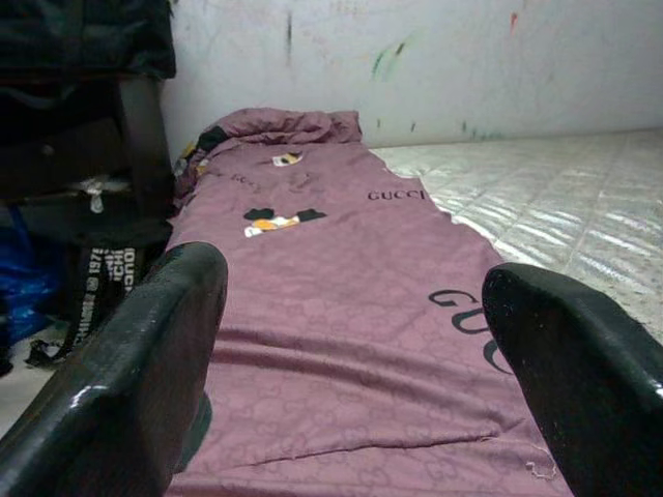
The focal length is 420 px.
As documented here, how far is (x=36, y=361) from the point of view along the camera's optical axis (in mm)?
1018

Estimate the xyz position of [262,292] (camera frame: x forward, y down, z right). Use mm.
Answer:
(438, 47, -74)

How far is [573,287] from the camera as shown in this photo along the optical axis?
0.257 ft

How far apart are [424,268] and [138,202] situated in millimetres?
794

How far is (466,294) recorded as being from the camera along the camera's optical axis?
0.407 m

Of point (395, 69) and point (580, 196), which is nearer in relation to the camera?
point (580, 196)

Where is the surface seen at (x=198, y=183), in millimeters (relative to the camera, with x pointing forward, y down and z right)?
(969, -146, -313)

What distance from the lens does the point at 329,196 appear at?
2.548ft

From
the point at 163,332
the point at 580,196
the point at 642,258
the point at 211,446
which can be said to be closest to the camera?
the point at 163,332

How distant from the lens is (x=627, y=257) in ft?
1.759

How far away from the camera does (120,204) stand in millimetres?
1005

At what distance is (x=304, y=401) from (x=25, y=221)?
1037 millimetres

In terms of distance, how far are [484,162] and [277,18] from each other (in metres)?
0.745

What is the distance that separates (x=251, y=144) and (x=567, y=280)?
124.9cm

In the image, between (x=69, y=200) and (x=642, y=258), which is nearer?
(x=642, y=258)

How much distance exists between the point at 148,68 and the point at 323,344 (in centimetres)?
82.9

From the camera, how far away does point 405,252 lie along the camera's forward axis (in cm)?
52.3

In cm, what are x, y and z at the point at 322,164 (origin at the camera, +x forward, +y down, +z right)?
(101.1, -19.9, -2.8)

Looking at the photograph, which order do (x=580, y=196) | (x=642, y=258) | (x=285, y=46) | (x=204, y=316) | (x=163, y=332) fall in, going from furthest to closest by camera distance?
(x=285, y=46) → (x=580, y=196) → (x=642, y=258) → (x=204, y=316) → (x=163, y=332)

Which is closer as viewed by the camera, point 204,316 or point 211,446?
point 204,316

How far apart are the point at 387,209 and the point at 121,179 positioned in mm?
663

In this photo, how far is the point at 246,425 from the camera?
0.262 m

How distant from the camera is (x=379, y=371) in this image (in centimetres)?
29.8
